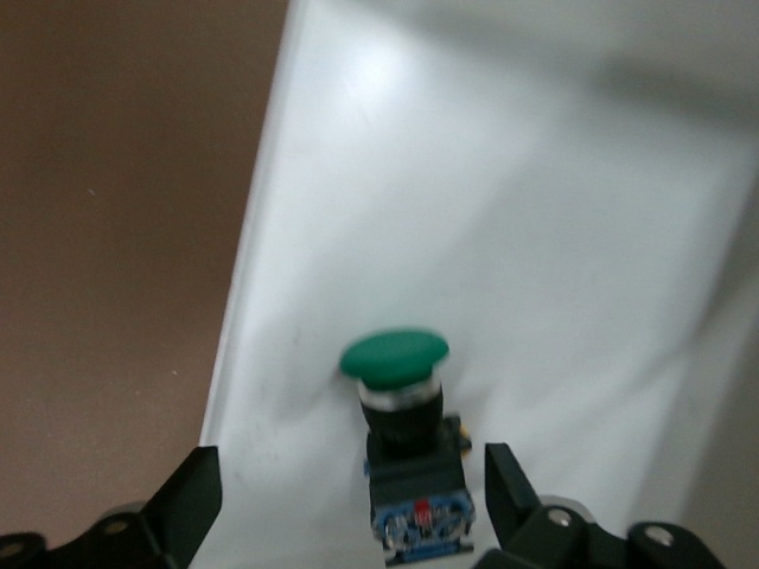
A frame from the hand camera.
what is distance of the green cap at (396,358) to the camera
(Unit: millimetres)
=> 212
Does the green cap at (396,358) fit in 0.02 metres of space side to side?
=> no
